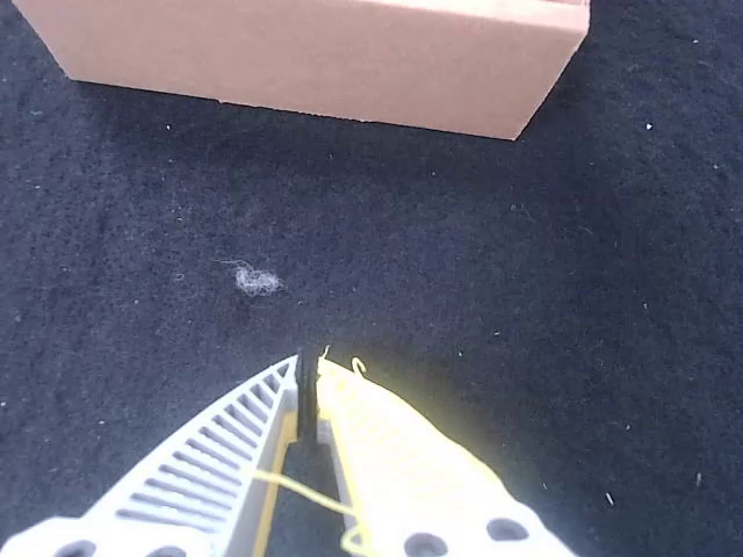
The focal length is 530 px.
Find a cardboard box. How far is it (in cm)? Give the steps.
Location: (315, 59)
Edge pixels: (63, 70), (563, 70)
Apparent span = 563 - 63 = 500 px
Real span: about 17.3 cm
Distance from the camera = focal length * real span / apparent span = 530 * 17.3 / 500 = 18.3 cm
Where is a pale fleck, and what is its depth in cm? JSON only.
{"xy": [258, 280], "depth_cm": 17.9}
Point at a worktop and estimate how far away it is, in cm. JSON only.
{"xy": [581, 291], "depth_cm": 18.1}
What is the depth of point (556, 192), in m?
0.19
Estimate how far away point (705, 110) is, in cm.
20.4
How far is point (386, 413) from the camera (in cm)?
11.0
